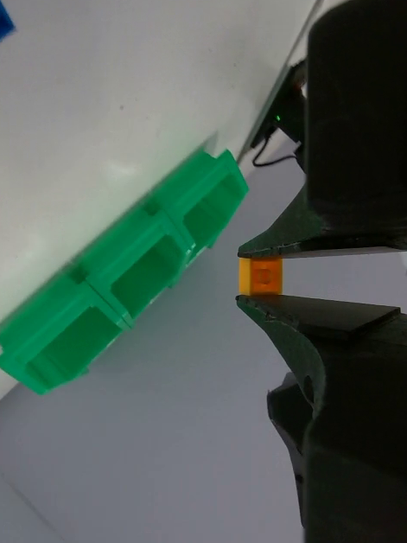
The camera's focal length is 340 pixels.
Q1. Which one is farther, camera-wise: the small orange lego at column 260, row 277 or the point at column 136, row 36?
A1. the point at column 136, row 36

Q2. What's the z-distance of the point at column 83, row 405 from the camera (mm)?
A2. 670 mm

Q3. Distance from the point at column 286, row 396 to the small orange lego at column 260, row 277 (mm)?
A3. 82 mm

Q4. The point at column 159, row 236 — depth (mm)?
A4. 407 mm

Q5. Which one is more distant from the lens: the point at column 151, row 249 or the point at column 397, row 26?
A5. the point at column 151, row 249

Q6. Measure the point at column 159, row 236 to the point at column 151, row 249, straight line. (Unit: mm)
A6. 153 mm

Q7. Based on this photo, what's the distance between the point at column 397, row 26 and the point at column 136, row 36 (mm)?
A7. 200 mm

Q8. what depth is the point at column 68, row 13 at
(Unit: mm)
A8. 142 mm

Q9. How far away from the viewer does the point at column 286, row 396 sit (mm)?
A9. 188 mm

